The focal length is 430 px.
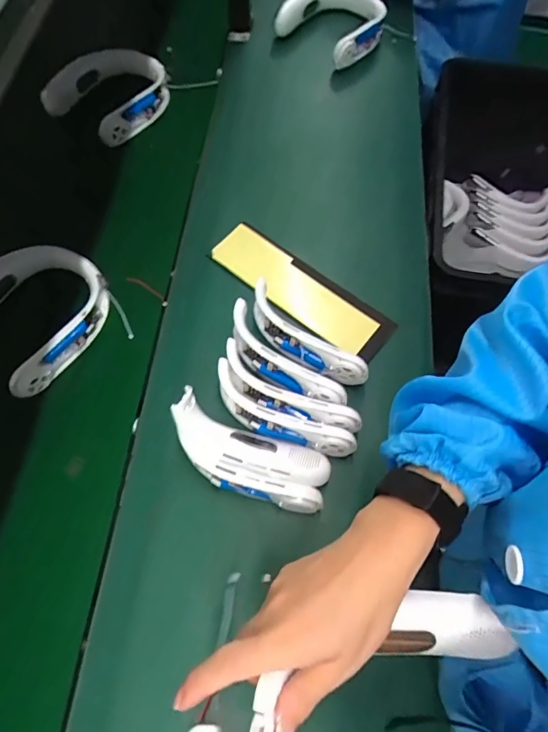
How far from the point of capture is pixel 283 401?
1.750 ft

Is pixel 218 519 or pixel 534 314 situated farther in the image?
pixel 218 519

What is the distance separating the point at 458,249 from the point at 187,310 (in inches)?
32.64

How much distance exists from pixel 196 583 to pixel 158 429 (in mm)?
174

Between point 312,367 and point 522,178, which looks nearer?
point 312,367

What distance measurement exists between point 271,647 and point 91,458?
459mm

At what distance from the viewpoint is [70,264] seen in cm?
63.5

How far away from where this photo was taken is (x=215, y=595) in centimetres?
44.5

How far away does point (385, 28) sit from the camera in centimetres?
88.7

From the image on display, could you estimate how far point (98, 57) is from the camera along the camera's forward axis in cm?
79.3

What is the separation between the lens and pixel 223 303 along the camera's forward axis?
2.047 ft

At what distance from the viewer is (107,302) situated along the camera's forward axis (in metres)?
0.640

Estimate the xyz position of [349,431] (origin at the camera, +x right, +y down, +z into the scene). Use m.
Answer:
(0.092, 0.080, 0.521)

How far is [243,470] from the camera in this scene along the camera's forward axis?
497 millimetres

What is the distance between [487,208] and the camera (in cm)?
117.0

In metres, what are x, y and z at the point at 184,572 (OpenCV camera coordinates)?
(-0.093, 0.216, 0.447)

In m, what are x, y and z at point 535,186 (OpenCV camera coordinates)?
(0.769, -0.527, 1.255)

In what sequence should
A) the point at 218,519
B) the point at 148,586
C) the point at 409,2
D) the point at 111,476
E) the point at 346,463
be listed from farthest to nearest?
1. the point at 409,2
2. the point at 111,476
3. the point at 346,463
4. the point at 218,519
5. the point at 148,586

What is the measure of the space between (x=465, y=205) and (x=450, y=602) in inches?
47.24

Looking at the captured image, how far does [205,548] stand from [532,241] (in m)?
1.123

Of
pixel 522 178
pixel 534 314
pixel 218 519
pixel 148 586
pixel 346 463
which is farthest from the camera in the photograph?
pixel 522 178

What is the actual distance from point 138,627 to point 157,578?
0.147ft

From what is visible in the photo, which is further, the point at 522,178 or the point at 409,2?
the point at 522,178
